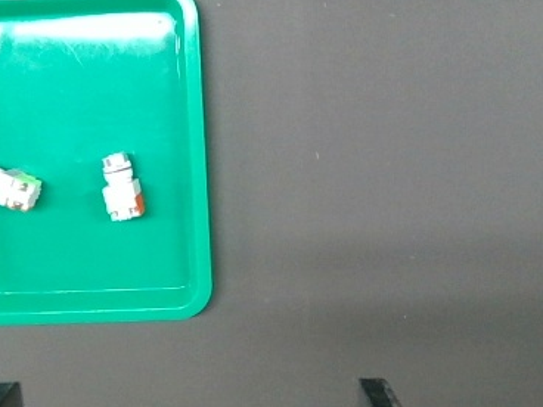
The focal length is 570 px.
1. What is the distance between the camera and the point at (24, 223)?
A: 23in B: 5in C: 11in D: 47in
A
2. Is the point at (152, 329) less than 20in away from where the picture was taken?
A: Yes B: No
B
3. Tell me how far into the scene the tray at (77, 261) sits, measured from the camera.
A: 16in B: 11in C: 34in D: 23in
D
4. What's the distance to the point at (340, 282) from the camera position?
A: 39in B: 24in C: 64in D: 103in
B
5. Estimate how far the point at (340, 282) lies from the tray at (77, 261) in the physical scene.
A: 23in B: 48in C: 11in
C
